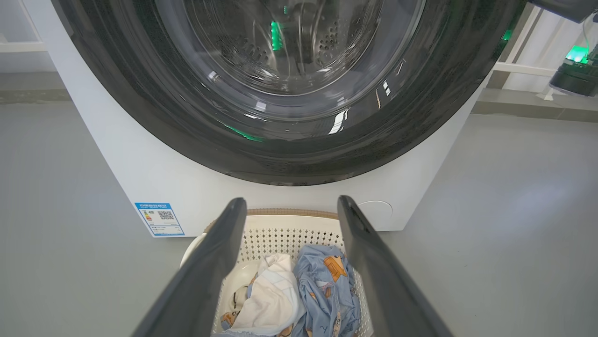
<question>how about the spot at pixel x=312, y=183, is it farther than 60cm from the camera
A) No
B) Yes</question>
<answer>A</answer>
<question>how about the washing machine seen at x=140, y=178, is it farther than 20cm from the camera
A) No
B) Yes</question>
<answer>B</answer>
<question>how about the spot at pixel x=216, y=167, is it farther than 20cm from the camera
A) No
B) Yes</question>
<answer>B</answer>
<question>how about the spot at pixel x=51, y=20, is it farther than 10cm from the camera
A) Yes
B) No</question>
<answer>A</answer>
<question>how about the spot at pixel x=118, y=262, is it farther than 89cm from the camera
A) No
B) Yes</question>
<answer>A</answer>
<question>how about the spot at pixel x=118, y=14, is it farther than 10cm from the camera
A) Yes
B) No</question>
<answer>A</answer>
